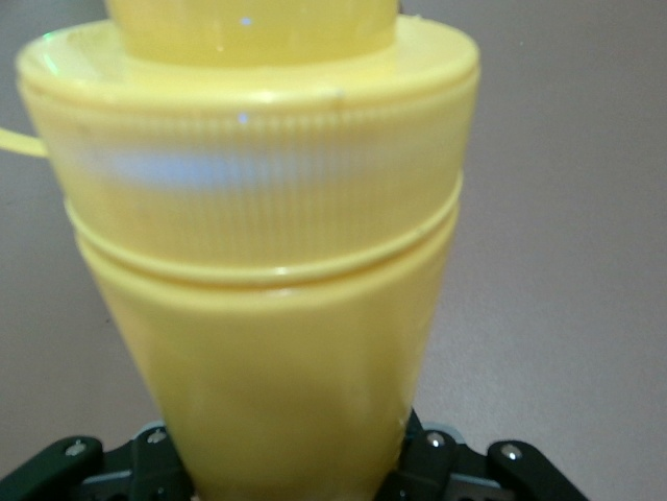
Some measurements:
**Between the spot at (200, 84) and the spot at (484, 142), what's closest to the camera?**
The spot at (200, 84).

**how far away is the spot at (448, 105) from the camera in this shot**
~12.2 centimetres.

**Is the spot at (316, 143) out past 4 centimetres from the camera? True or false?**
True.

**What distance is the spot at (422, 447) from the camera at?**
~11.0 centimetres.

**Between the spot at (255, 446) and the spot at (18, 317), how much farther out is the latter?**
~17.9 centimetres.

